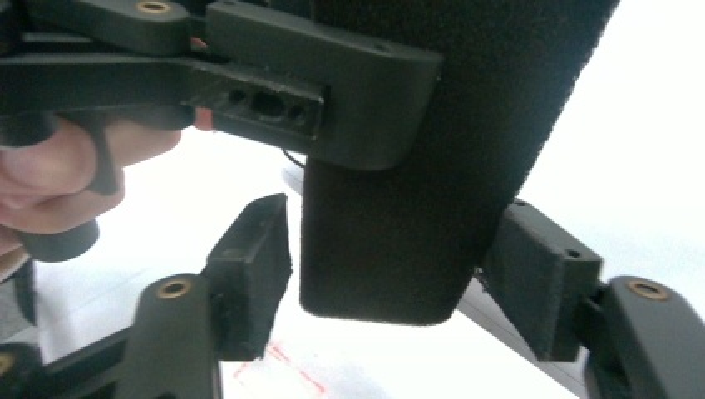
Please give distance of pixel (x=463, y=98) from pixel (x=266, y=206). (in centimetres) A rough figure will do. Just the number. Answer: 5
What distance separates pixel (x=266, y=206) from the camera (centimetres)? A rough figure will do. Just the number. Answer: 9
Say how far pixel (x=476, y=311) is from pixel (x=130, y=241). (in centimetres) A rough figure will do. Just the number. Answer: 25
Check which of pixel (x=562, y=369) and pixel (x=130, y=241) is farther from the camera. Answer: pixel (x=130, y=241)
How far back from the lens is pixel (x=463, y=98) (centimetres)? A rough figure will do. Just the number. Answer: 8
